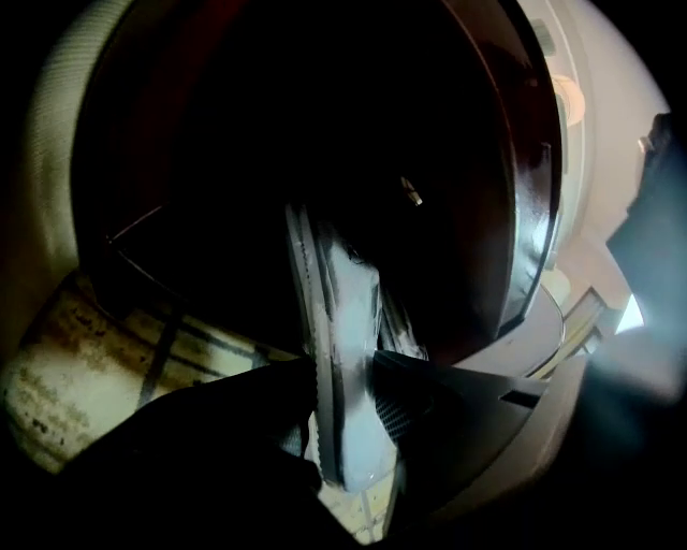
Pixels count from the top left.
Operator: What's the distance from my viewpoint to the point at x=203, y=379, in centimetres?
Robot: 13.5 centimeters.
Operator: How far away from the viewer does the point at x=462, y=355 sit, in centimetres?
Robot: 24.5 centimeters.
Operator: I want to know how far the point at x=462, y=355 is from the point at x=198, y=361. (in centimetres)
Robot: 41.5 centimeters.
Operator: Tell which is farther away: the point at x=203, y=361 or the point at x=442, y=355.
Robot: The point at x=442, y=355.
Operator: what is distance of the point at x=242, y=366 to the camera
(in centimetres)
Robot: 18.2 centimeters.
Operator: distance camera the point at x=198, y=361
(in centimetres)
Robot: 14.2 centimeters.
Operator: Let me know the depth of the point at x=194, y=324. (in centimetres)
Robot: 16.2 centimeters.
